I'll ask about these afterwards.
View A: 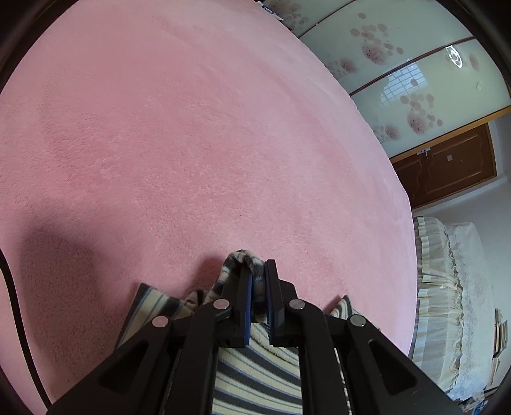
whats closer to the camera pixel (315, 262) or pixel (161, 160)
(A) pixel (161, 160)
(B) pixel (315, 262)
A
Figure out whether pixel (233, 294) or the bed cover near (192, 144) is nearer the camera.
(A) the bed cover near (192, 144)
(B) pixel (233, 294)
B
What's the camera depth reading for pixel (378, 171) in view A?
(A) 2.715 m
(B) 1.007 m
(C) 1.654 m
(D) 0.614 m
D
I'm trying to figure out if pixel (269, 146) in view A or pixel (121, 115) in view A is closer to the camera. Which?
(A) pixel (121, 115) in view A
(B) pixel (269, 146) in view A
A
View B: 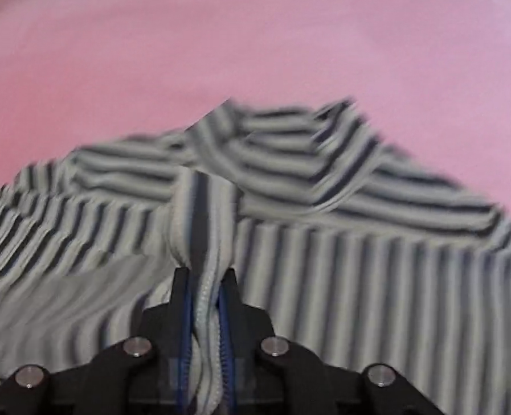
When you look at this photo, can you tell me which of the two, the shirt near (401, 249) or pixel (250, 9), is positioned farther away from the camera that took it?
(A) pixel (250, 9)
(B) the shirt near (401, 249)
A
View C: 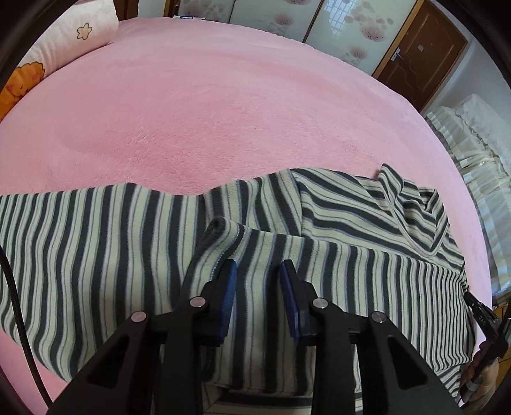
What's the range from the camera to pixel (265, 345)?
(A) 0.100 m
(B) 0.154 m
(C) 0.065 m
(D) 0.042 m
A
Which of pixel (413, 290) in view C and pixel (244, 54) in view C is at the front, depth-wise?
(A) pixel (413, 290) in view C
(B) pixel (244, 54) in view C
A
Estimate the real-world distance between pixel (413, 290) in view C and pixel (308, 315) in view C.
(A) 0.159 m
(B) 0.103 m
A
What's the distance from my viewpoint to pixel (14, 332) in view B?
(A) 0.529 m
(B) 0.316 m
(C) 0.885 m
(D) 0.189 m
D
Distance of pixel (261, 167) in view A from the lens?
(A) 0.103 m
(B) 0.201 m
B
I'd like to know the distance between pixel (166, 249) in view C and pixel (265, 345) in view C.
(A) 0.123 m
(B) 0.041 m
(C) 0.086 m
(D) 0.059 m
C
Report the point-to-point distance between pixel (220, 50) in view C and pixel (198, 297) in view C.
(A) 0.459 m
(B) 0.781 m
A
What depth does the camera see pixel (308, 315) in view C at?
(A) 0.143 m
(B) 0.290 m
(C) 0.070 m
C
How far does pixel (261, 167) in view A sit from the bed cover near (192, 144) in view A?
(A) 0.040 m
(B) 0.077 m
B
